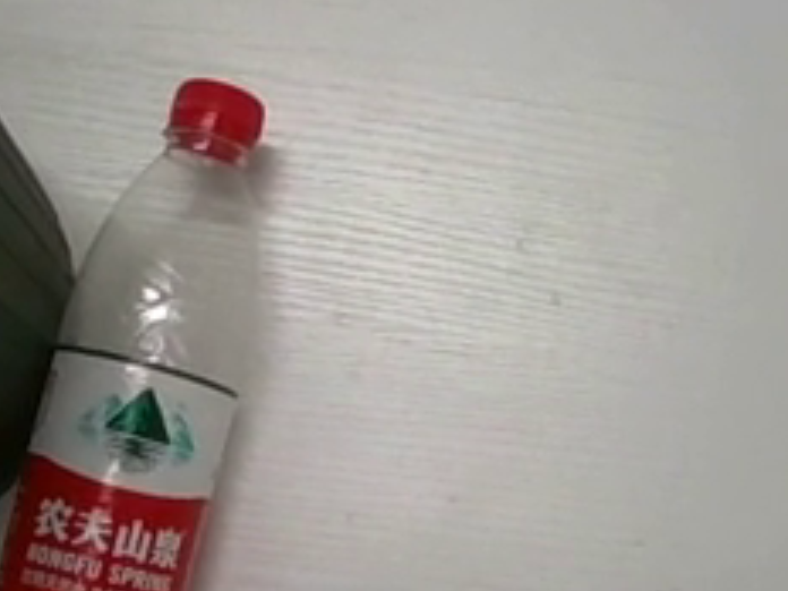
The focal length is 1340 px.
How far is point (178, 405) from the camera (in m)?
0.426
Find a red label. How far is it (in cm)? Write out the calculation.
Position in the image: (93, 562)
Endpoints: (10, 533), (188, 579)
Apparent span = sqrt((188 - 10)^2 + (579 - 533)^2) = 184 px
Physical span: about 5.9 cm
Distance from the camera = focal length * physical span / apparent span = 1340 * 5.9 / 184 = 43.0 cm
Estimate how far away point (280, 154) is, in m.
0.488
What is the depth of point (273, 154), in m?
0.488
